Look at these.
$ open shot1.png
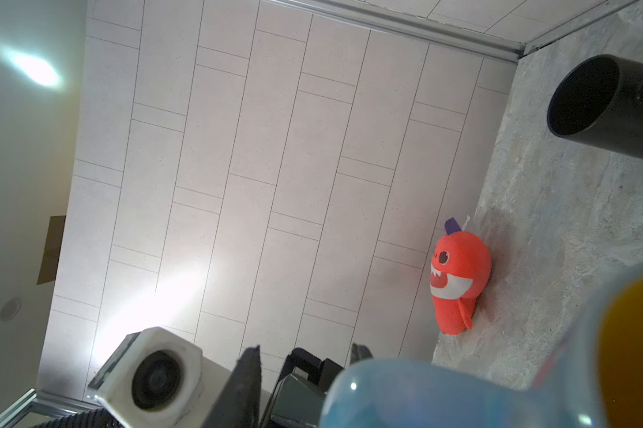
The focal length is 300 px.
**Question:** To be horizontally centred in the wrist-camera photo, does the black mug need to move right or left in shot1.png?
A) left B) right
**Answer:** A)

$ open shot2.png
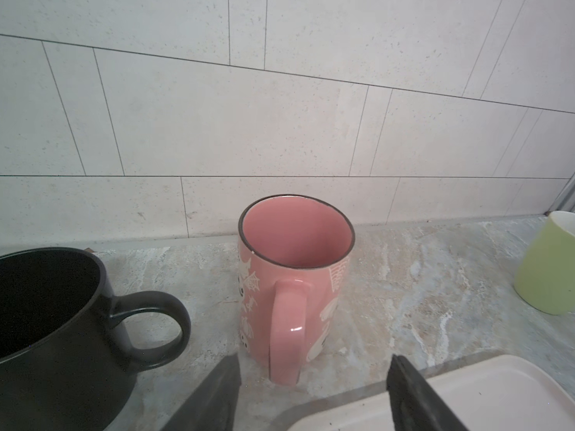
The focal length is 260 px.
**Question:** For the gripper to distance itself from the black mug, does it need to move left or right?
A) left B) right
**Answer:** B)

